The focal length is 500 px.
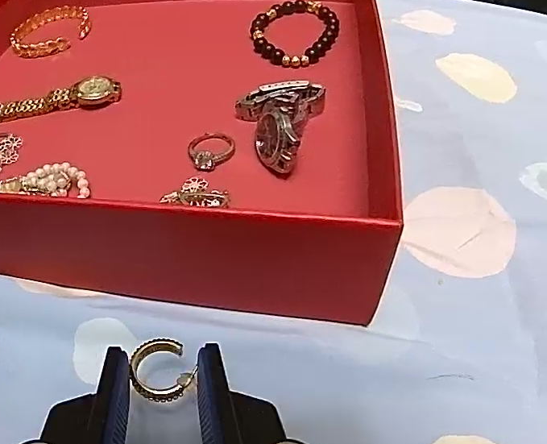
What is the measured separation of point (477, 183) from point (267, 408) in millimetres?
145

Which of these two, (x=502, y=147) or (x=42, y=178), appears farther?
(x=502, y=147)

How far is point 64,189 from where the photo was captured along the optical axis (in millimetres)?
192

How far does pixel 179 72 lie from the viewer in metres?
0.256

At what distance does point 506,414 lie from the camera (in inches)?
5.27

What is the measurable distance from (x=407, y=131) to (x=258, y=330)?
11.8 centimetres

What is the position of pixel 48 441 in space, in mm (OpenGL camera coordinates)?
(-39, -40, -76)

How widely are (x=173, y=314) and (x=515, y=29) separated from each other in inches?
11.20

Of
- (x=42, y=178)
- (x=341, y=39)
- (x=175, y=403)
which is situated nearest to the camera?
(x=175, y=403)

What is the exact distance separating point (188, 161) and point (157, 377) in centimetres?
9.8

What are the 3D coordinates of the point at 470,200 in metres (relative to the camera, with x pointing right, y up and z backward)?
(0.081, 0.009, -0.191)

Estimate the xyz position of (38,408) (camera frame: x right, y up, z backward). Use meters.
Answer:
(-0.071, -0.059, -0.134)

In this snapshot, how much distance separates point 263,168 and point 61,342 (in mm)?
105

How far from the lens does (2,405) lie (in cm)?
13.4

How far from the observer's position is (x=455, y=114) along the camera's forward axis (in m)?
0.227

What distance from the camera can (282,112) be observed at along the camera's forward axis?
0.191 meters

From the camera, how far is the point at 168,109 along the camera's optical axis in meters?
0.233

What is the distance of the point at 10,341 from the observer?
150 mm

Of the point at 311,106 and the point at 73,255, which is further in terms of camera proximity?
the point at 311,106

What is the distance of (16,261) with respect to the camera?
156mm

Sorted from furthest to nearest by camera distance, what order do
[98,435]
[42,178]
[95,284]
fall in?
[42,178] → [95,284] → [98,435]

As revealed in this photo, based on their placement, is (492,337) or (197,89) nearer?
(492,337)

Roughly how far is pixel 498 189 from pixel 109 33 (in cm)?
24.7
